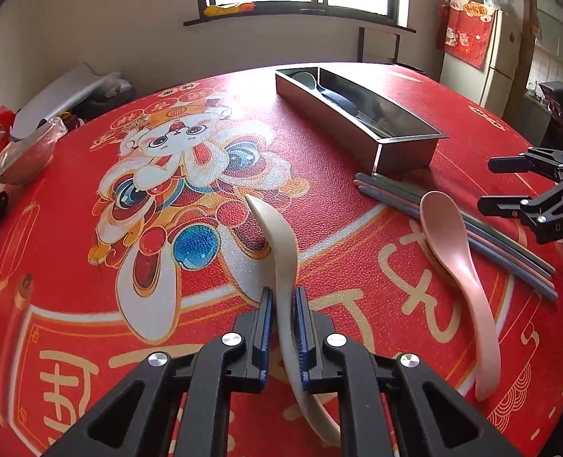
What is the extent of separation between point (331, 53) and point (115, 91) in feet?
3.941

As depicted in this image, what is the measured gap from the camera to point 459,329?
109 mm

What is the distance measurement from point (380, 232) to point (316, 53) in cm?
143.5

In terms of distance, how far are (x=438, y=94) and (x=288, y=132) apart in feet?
1.497

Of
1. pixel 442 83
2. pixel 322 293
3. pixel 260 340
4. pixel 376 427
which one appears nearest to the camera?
pixel 376 427

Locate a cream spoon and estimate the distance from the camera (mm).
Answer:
[280,253], 137 mm

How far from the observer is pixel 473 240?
0.475 feet

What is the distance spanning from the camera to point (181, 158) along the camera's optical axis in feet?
0.778

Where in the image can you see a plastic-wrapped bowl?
[29,155]

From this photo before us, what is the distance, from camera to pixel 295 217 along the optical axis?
0.569ft

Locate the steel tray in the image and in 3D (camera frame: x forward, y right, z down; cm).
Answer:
[405, 151], at (18.7, 11.0, -6.9)

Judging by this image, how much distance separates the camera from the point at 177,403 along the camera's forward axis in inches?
2.35

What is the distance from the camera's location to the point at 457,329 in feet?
0.358

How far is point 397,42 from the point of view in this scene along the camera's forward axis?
3.896 ft

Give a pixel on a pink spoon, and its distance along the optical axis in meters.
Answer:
[452, 237], 0.141 meters

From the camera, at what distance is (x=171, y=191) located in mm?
201

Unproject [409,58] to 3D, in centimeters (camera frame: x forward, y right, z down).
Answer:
(130.5, 97.1, -129.5)

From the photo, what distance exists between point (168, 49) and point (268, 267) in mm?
1270

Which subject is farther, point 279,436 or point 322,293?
point 322,293

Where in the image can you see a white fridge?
(465, 77)

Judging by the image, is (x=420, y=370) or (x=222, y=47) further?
(x=222, y=47)

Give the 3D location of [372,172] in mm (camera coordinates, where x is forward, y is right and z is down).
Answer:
(200, 80, -49)
